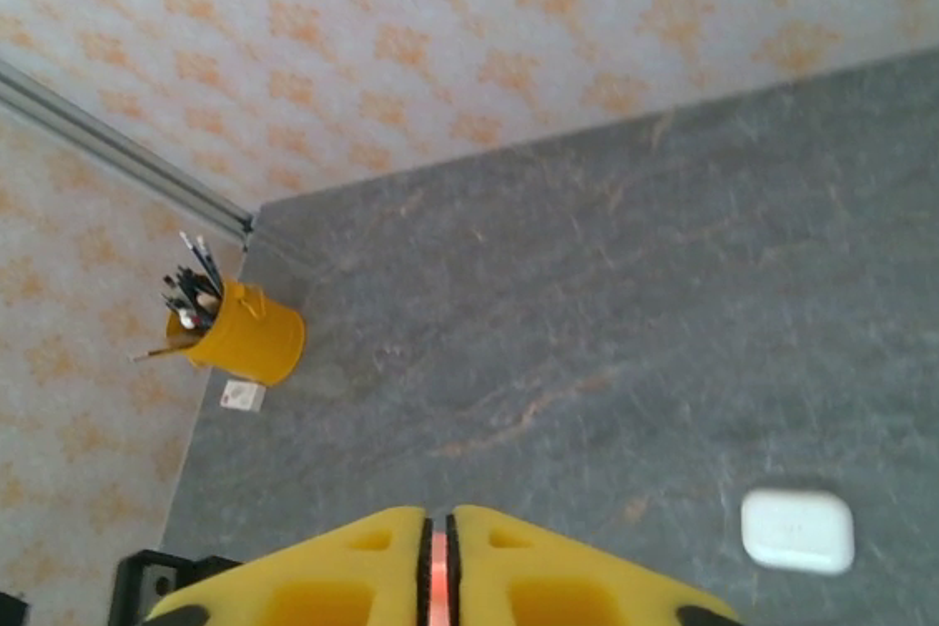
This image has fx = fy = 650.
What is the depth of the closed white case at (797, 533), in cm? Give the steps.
Physical size ≈ 4.6 cm
Edges: (796, 570), (800, 490)
Size in pixels = √((800 - 796)² + (570 - 490)²) = 80 px
Depth = focal length × physical size / size in pixels = 650 × 4.6 / 80 = 37.4 cm
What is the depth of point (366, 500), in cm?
59.4
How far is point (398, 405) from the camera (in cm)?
61.5
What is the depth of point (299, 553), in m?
0.07
